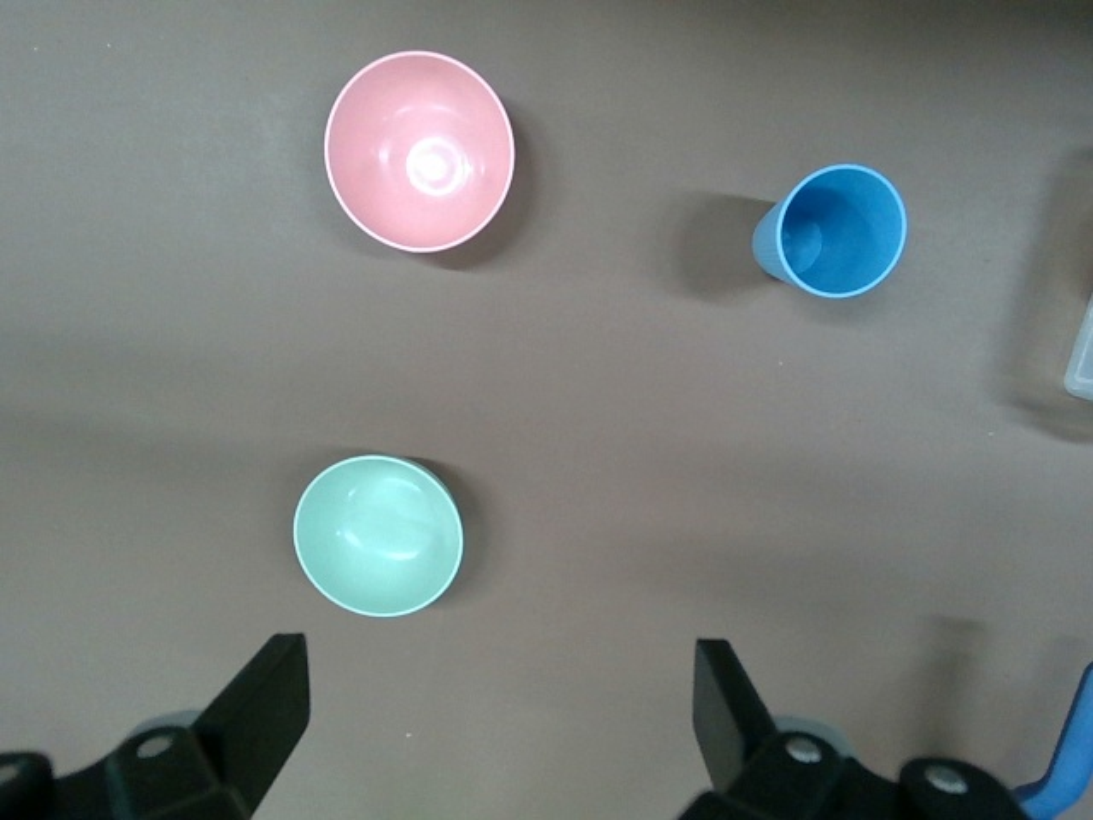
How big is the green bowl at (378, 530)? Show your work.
Real span ~ 13.4 cm
Opposite edges: (294, 535), (461, 535)
Apparent span = 461 - 294 = 167 px
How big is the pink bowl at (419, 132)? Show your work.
Real span ~ 13.9 cm
Opposite edges: (419, 52), (419, 251)
Apparent span = 251 - 52 = 199 px
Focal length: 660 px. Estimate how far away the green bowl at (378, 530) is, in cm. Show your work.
Depth = focal length * real span / apparent span = 660 * 13.4 / 167 = 53.0 cm
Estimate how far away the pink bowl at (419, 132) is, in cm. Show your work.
Depth = focal length * real span / apparent span = 660 * 13.9 / 199 = 46.1 cm
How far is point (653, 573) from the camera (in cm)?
57.4
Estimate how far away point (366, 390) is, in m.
0.554
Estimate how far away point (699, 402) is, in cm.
54.7
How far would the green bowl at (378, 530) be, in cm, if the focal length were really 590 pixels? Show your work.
Depth = focal length * real span / apparent span = 590 * 13.4 / 167 = 47.3 cm
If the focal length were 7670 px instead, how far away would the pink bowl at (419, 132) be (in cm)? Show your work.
Depth = focal length * real span / apparent span = 7670 * 13.9 / 199 = 535.7 cm
